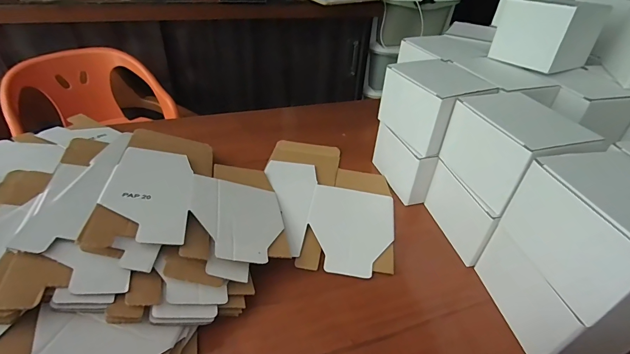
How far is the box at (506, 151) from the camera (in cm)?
37.6
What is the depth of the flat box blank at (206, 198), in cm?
42.4
